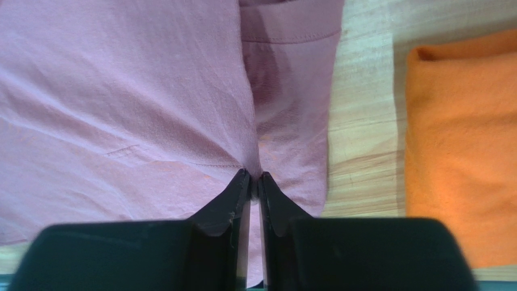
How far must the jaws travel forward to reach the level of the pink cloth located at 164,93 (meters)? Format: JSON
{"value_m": 0.060}
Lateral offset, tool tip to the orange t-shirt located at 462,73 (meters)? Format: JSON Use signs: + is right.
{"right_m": 0.088}
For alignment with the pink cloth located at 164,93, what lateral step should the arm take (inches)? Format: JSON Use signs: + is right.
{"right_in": -2.5}
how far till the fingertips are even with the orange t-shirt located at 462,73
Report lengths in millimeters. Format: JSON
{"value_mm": 10}
